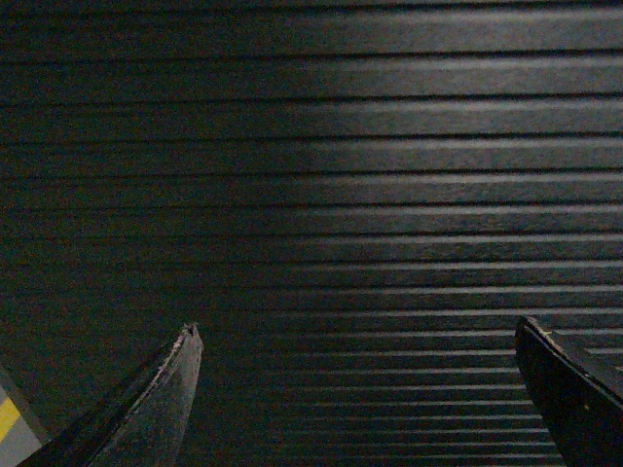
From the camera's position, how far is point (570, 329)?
336mm

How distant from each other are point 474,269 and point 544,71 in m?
0.141

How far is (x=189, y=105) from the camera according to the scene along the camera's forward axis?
237mm

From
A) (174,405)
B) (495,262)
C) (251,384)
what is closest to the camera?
(174,405)

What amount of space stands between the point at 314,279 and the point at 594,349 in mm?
269

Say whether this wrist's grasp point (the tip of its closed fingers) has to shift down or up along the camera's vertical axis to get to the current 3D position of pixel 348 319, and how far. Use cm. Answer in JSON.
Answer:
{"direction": "down", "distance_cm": 4.1}

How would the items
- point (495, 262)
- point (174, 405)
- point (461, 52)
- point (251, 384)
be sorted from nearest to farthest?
point (174, 405) < point (461, 52) < point (495, 262) < point (251, 384)

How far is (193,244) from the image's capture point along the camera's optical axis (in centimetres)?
28.4

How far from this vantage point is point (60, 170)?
0.850ft

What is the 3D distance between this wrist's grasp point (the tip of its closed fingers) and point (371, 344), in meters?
0.243

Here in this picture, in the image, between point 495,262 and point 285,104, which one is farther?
point 495,262

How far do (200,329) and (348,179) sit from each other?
0.216 metres

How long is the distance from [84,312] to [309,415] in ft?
0.721

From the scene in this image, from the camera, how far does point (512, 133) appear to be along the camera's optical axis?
249 mm

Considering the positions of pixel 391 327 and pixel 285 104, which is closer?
pixel 285 104

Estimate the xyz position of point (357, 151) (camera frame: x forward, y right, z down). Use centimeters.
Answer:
(24.9, 2.3, -5.8)

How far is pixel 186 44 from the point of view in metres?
0.221

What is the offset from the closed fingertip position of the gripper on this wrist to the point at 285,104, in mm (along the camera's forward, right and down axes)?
(136, -31, -106)

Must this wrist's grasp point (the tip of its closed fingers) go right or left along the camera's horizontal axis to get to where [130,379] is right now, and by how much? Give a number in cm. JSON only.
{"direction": "left", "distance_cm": 4.7}

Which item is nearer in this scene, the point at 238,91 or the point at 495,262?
the point at 238,91

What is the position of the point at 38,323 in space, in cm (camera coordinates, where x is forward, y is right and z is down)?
(31.9, -23.3, 6.8)

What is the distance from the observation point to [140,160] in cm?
25.4

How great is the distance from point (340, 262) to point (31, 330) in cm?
26.4

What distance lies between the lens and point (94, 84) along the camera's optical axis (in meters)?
0.232

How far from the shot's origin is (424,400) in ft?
1.202

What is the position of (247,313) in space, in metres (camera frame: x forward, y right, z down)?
(0.315, -0.060, 0.058)

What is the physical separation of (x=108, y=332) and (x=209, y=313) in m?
0.088
